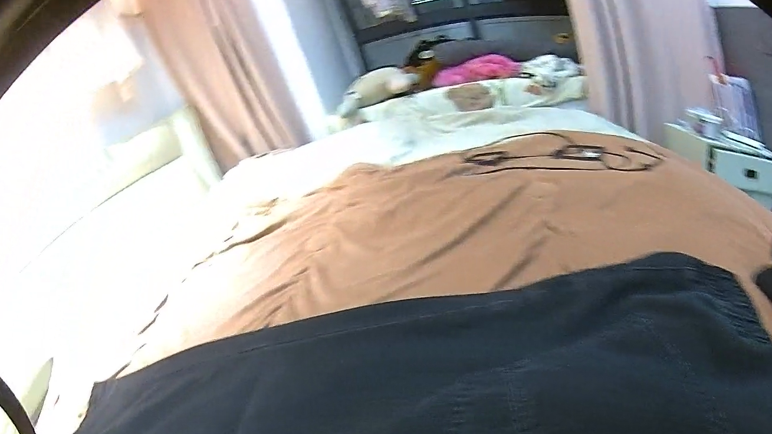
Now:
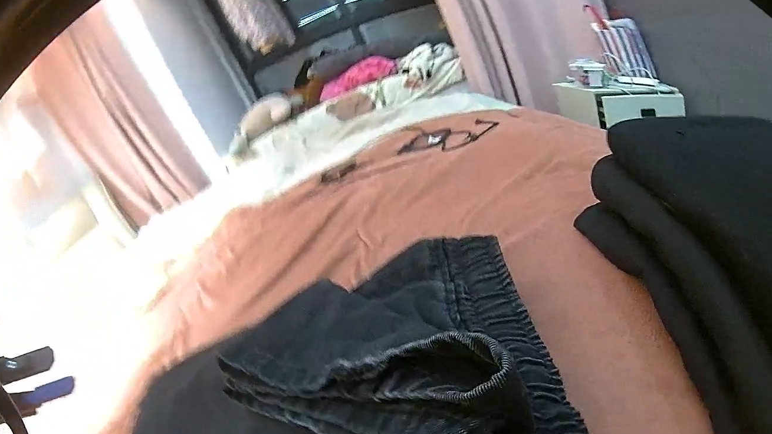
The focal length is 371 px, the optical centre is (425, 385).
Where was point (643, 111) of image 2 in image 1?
[747, 172]
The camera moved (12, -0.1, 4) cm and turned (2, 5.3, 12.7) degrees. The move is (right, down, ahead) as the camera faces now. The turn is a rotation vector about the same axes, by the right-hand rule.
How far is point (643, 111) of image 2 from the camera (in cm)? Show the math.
Match in image 1: (747, 172)
Lens distortion: too large to triangulate
Depth by eye ≈ 94.3 cm
